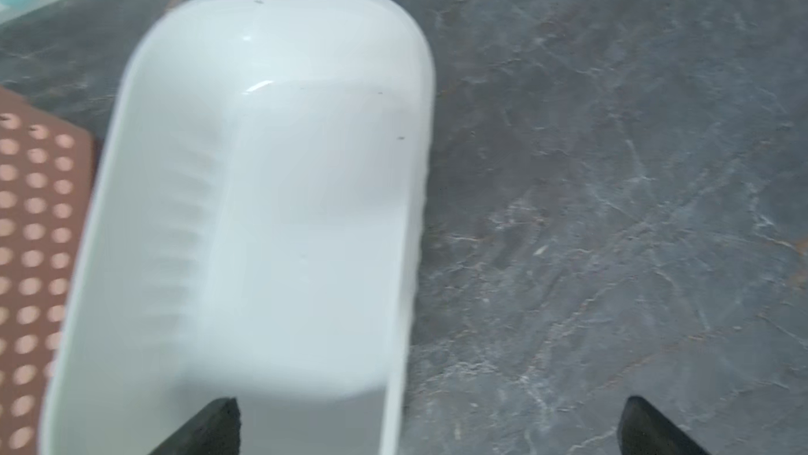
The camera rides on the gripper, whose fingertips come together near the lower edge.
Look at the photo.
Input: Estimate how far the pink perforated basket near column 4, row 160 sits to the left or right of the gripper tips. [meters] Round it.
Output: Close to 0.24 meters to the left.
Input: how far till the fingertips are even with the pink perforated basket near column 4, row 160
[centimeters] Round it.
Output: Roughly 15 centimeters.
